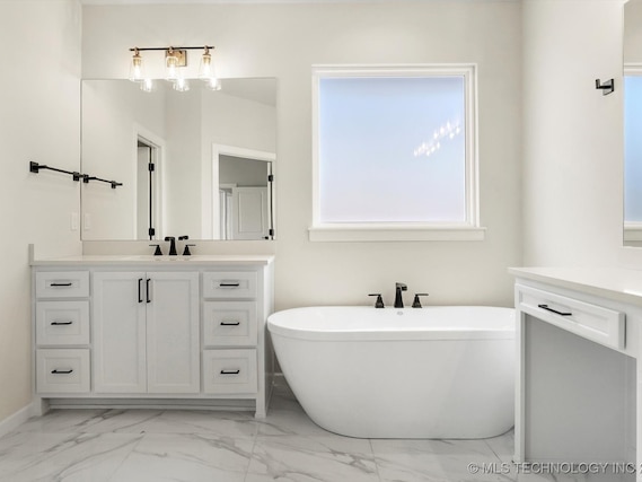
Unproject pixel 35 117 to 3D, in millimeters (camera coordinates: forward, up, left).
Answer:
(2537, 692, 1605)

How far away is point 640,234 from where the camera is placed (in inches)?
76.9

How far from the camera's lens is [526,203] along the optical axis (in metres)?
3.03

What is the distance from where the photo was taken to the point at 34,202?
2.53 meters

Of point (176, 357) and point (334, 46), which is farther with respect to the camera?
point (334, 46)

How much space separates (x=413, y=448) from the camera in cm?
218

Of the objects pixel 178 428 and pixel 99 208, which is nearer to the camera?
pixel 178 428

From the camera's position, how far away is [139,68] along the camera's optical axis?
2.99 m

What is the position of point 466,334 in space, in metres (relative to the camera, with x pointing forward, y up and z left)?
(2.16, -0.44, -0.68)

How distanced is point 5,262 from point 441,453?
2.34m

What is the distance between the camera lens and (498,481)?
6.23 feet

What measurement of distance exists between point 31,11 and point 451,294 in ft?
9.95

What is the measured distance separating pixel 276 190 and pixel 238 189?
0.25m

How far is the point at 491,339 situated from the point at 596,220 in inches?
31.7

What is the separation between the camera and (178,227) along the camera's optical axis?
10.1 feet

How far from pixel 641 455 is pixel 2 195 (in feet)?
9.12

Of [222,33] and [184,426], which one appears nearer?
[184,426]

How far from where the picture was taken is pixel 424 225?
3.11 m

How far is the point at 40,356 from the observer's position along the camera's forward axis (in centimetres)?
251

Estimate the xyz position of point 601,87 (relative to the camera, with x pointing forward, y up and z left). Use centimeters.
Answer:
(217, 72, -131)

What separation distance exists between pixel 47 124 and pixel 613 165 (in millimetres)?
3037
